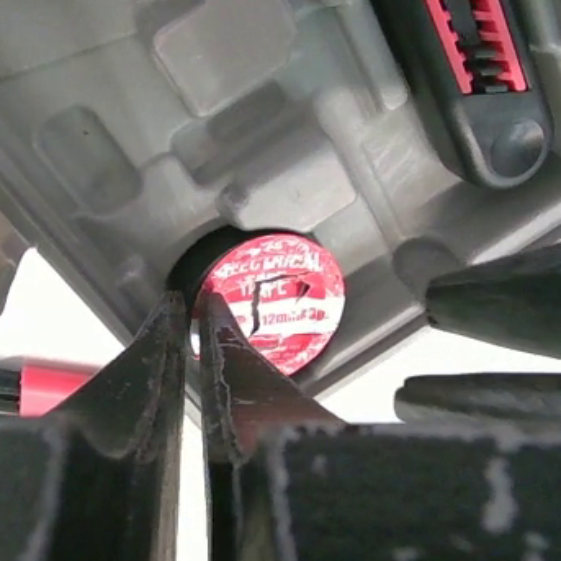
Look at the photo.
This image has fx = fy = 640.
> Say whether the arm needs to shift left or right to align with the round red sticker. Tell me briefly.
Hmm, right.
